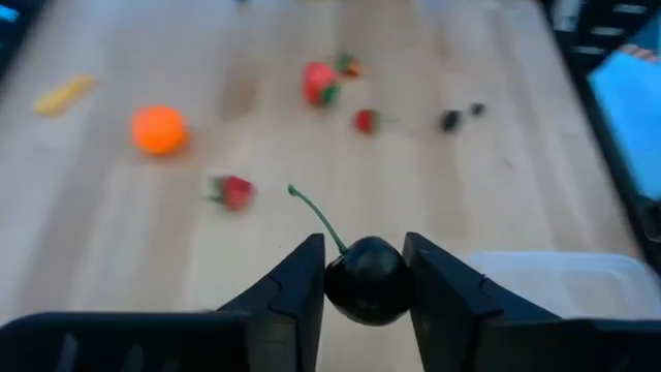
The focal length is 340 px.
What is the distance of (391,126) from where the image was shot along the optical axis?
1.290 feet

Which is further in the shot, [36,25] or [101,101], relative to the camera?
[36,25]

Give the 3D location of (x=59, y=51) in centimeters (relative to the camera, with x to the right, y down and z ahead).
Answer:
(-33.1, -16.7, 39.9)

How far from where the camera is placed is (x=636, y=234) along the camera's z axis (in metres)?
0.363

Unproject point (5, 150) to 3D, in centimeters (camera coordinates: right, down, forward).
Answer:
(-33.7, -4.0, 34.1)

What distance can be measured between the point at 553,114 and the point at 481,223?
196 millimetres

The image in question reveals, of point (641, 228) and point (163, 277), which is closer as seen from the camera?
point (163, 277)

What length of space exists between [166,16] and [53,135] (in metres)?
0.207

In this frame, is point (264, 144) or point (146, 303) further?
point (264, 144)

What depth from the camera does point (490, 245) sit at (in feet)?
1.121

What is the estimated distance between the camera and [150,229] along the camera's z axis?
0.320 meters

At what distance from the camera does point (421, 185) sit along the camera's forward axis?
14.32 inches

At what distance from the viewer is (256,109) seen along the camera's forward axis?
38.8 cm

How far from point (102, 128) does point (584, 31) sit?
2.034ft

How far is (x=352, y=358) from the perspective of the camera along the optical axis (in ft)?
0.945

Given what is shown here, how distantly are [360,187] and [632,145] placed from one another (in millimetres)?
327

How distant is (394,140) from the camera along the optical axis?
38.6 cm

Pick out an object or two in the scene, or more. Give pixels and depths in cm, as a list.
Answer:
- dark cherry (364, 281): 8.8 cm
